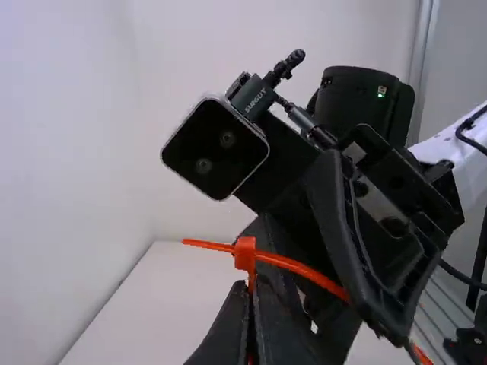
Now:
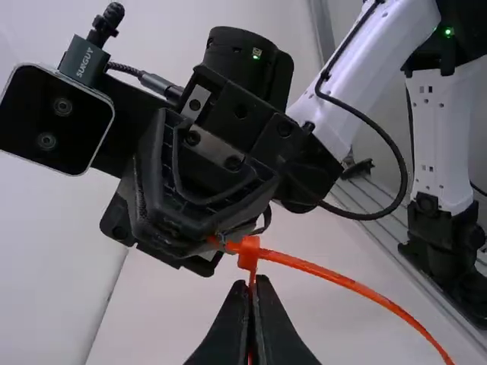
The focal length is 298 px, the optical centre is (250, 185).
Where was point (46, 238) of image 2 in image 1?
[95, 201]
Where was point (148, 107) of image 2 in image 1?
moved
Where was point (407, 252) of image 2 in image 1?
[453, 351]
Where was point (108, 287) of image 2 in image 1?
[123, 272]
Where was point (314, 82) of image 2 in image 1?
[442, 131]
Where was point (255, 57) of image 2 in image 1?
moved
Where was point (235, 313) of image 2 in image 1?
on the gripper
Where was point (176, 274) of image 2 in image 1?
[193, 285]
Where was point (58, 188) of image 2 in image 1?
[121, 162]
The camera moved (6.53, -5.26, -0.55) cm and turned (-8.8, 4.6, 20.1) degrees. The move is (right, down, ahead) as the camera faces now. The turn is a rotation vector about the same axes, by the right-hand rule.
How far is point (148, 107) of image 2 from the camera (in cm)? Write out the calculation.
Same point in image 1: it moved, so can't triangulate
Depth by eye ≈ 16.8 cm
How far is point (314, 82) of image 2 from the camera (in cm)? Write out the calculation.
Same point in image 1: (442, 131)
Lens distortion: small
Without the rotation = (442, 131) rotated by (8.8, -4.6, -20.1) degrees = (382, 26)
Parallax in x = 382 - 314 = 68 px
Pixels from centre = 382 - 250 = 132 px
Depth = (focal length * move right - pixels from centre * move ahead) / parallax = (298 * 6.53 - 132 * (-0.55)) / 68 = (1945.94 - (-72.6)) / 68 = 2018.54 / 68 = 29.7 cm
